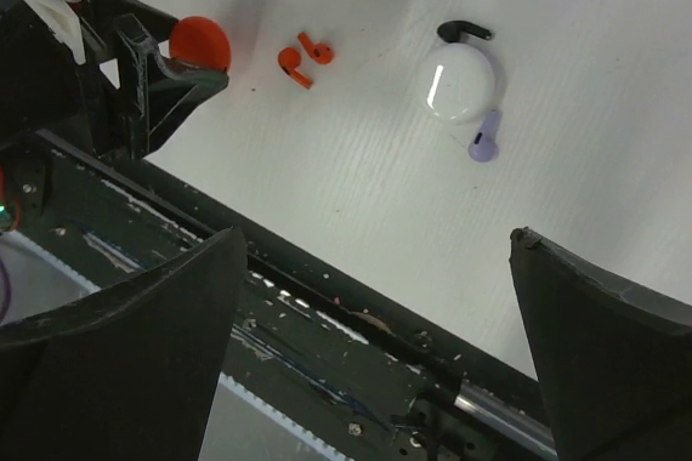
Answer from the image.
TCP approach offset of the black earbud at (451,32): 169mm
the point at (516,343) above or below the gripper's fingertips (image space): below
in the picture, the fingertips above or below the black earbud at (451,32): below
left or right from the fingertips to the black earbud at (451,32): right
